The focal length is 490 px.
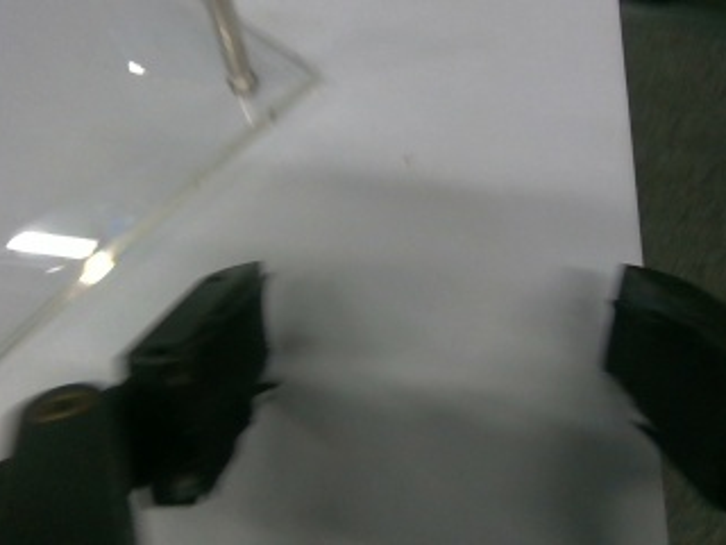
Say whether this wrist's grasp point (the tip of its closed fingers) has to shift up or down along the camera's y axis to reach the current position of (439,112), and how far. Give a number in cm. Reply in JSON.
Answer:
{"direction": "up", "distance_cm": 5.2}

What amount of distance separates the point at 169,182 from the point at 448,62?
88 millimetres

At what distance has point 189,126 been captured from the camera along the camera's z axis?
13.8 cm

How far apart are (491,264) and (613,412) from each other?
0.141 ft

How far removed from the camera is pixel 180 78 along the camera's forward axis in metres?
0.145

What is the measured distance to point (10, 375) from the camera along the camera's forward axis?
4.30 inches

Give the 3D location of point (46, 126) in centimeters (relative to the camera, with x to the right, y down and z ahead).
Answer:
(-8.6, -4.0, 13.8)

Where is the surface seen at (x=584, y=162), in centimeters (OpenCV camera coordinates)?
(6.1, -3.1, 13.3)

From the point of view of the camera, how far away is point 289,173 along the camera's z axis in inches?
5.16

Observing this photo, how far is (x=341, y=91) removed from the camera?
0.143 metres

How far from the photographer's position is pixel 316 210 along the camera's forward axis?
0.126 m

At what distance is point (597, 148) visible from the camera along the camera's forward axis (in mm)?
135

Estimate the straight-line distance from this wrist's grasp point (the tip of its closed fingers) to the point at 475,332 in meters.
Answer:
0.014

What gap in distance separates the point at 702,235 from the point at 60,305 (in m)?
0.792

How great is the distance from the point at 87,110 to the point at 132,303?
0.203ft

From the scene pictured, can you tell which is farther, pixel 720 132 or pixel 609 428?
pixel 720 132

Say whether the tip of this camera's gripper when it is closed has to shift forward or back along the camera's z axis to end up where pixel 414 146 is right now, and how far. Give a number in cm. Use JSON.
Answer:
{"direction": "forward", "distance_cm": 2.3}

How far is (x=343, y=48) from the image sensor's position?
0.493 ft

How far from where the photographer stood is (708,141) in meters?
0.739

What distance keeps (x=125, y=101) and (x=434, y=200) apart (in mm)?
91

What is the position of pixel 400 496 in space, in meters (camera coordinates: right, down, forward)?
(0.008, 0.046, 0.100)

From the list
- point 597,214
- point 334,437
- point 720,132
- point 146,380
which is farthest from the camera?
point 720,132

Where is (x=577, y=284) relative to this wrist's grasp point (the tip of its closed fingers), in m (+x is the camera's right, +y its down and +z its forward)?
(0.038, -0.003, 0.007)

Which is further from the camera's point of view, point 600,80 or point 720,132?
point 720,132

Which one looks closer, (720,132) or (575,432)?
(575,432)

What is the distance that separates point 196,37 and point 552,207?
0.384ft

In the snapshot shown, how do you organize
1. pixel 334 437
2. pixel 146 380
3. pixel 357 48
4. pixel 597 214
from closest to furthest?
1. pixel 146 380
2. pixel 334 437
3. pixel 597 214
4. pixel 357 48
